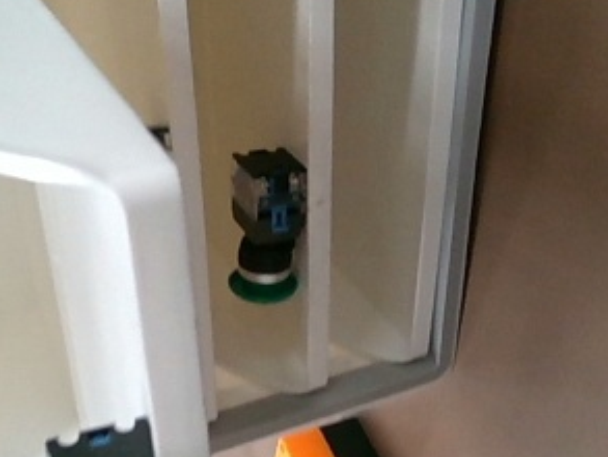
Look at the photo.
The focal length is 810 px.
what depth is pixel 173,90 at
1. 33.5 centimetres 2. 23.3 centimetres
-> 1. 33.5 centimetres
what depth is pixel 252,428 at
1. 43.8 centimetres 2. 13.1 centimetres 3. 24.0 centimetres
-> 1. 43.8 centimetres
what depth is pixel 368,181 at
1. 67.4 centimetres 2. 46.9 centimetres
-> 2. 46.9 centimetres
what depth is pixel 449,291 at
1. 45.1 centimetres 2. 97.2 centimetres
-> 1. 45.1 centimetres
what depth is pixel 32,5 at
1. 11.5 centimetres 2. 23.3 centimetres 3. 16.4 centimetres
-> 2. 23.3 centimetres
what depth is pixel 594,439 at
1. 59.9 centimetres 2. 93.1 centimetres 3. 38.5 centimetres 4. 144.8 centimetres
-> 3. 38.5 centimetres
